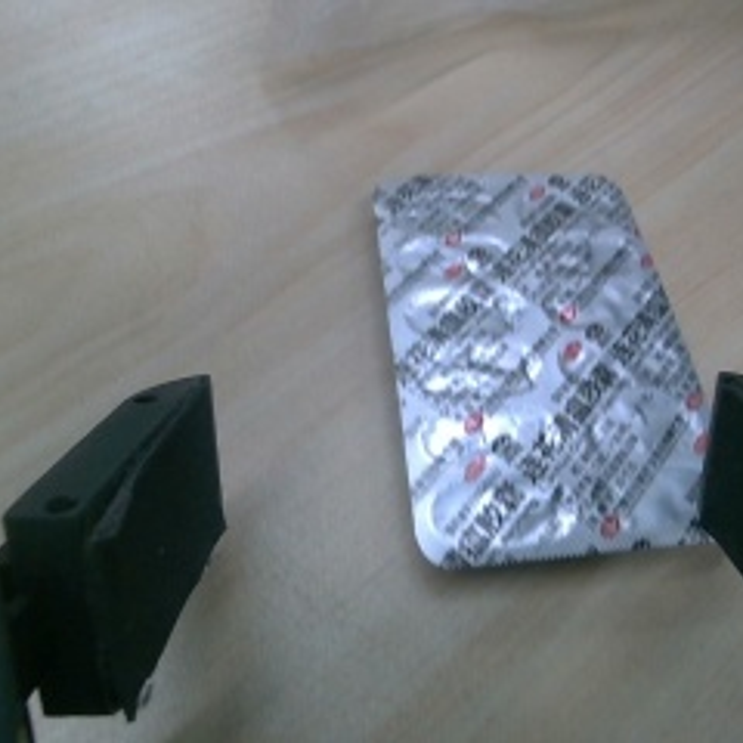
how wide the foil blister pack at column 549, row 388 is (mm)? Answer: 56
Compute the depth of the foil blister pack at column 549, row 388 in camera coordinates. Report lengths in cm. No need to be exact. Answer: 12
